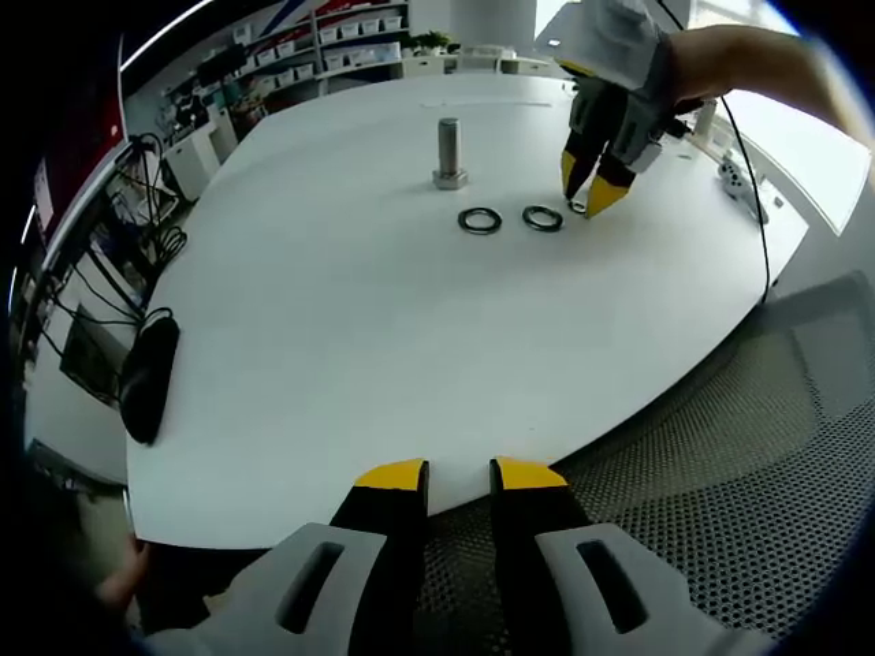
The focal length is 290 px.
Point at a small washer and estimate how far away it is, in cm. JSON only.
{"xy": [494, 215], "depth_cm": 22.5}
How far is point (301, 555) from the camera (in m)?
0.045
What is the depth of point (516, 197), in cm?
24.4
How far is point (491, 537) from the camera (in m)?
0.111
